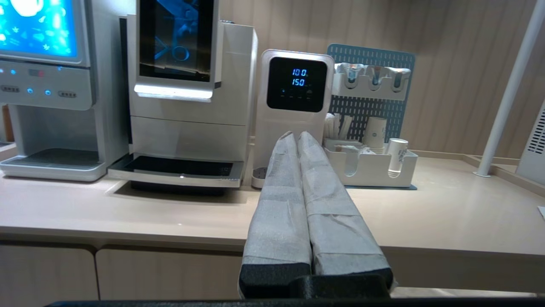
**Question:** Which is the more faraway one, point (36, 82) or point (223, 18)?
a: point (36, 82) b: point (223, 18)
**Answer:** b: point (223, 18)

**Question:** How far into the scene is point (445, 139), counting from the camera?
a: 123 cm b: 179 cm
**Answer:** a: 123 cm

**Question:** Looking at this photo, would you say point (44, 39) is nearer to the camera than point (415, 48)?
a: No b: Yes
**Answer:** b: Yes

**Question:** how far point (44, 39) from point (415, 48)
a: 52 cm b: 78 cm c: 118 cm d: 178 cm
**Answer:** c: 118 cm

**Question:** Which has the lower depth value, point (32, 159) or point (198, 254)?
a: point (32, 159) b: point (198, 254)
**Answer:** b: point (198, 254)

